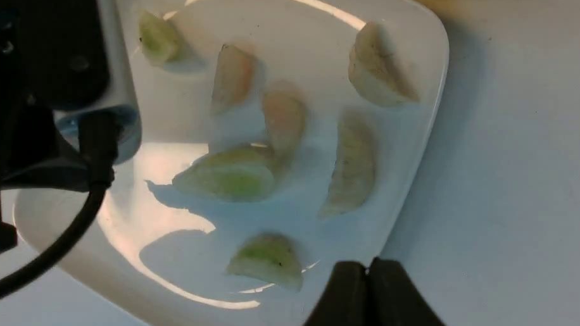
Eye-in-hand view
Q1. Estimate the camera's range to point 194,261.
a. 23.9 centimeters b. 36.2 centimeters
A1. b

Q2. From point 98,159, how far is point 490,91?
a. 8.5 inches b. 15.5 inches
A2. a

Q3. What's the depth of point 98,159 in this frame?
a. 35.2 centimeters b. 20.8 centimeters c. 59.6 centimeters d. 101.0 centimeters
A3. b

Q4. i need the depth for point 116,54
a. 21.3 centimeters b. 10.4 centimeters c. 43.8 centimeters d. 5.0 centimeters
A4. a

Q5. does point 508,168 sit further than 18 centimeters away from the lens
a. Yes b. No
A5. a

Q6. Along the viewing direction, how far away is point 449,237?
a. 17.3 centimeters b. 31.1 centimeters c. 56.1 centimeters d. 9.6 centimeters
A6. b

